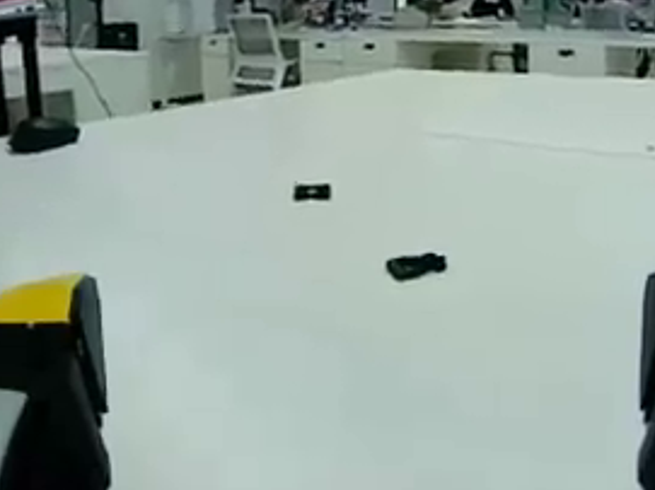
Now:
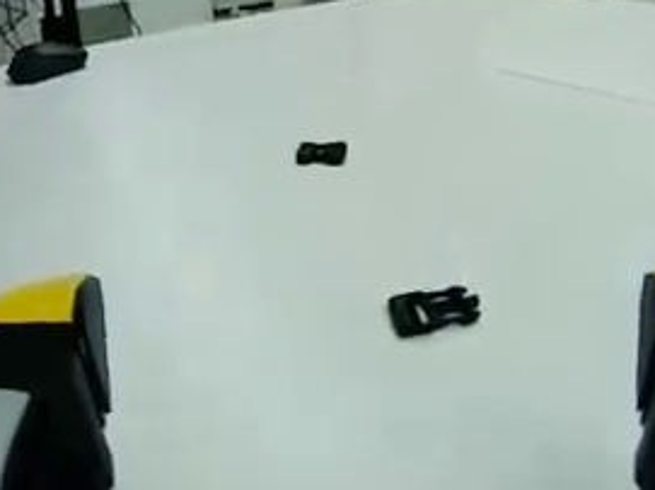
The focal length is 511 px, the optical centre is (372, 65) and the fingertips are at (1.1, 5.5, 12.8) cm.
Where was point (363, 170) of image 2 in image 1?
[346, 208]
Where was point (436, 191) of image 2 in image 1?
[402, 216]
